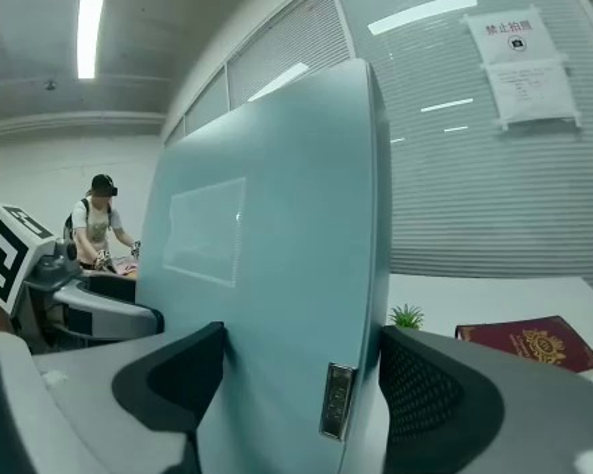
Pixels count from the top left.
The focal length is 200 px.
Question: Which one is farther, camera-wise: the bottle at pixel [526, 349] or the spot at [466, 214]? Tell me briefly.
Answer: I don't see any bottle in this image.

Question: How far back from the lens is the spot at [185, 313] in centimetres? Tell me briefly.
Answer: I'd estimate 10.6 cm.

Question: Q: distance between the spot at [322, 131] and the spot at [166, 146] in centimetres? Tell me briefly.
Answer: About 361.5 cm.

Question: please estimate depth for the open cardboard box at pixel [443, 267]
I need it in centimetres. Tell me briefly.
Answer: I don't see the open cardboard box anywhere in the frame.

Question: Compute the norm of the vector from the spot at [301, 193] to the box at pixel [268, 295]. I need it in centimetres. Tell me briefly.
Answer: I get 4.0 cm.

